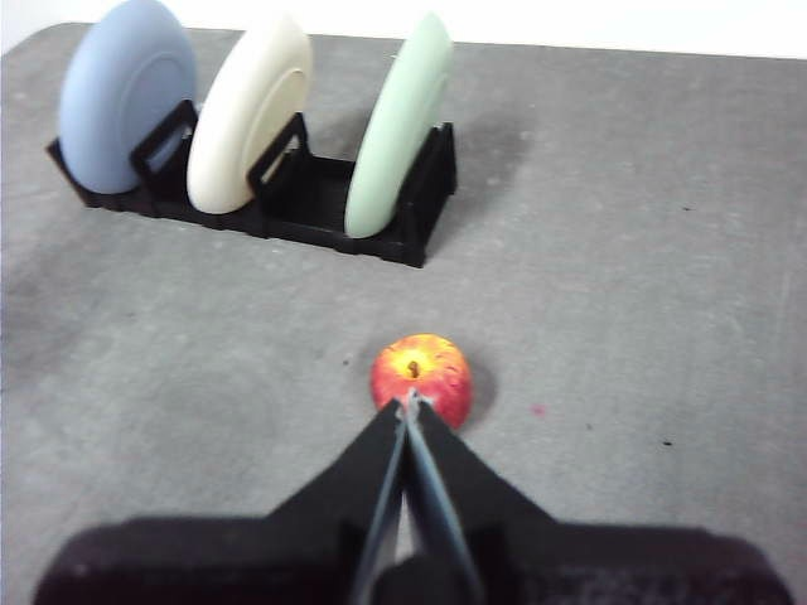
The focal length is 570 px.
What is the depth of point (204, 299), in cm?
52.9
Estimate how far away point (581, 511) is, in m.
0.374
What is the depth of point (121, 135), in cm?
53.2
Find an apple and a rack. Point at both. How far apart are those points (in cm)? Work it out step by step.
Apple: at (424, 374), depth ≈ 38.2 cm
Rack: at (271, 202), depth ≈ 57.1 cm
Gap in the image plane ≈ 21.1 cm
Depth gap = 57.1 - 38.2 = 18.9 cm
Distance = √(gap in the image plane² + depth gap²) = √(21.1² + 18.9²) = 28.3 cm
